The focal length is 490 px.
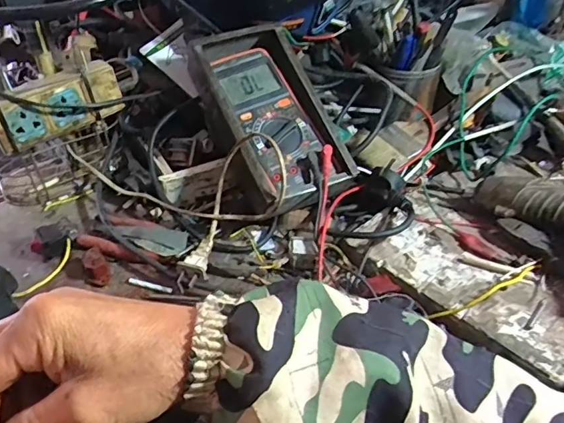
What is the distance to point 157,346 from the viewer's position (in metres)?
0.243

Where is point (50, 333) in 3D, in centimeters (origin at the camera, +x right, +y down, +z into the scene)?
(-11.2, 5.9, 22.9)

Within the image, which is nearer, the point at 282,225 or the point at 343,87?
the point at 282,225

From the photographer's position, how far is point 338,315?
270mm

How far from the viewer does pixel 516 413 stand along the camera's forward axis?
0.874 feet

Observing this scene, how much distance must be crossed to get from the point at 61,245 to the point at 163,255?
0.112m

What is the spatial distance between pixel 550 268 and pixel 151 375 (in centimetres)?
36.6

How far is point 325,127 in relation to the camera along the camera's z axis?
1.747ft

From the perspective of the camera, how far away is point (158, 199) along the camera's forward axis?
51.9cm

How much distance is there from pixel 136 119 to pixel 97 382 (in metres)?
0.450

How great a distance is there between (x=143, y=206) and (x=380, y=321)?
36.2 centimetres

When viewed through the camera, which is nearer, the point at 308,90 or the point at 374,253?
the point at 374,253

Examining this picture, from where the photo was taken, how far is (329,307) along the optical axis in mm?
271

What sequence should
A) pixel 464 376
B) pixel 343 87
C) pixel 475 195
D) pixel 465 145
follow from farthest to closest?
1. pixel 343 87
2. pixel 465 145
3. pixel 475 195
4. pixel 464 376

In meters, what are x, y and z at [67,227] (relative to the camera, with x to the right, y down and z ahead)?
(-0.233, 0.017, 0.517)

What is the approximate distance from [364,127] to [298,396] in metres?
0.523

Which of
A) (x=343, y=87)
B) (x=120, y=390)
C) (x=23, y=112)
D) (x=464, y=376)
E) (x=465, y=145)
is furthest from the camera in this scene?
(x=343, y=87)

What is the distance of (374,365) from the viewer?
0.251 metres

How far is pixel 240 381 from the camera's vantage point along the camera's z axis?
23.6 cm

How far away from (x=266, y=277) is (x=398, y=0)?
0.526m

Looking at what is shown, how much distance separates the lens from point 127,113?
626 mm

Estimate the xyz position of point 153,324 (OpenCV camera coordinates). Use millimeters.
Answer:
(-67, 59, 251)

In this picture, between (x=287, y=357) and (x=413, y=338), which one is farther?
(x=413, y=338)
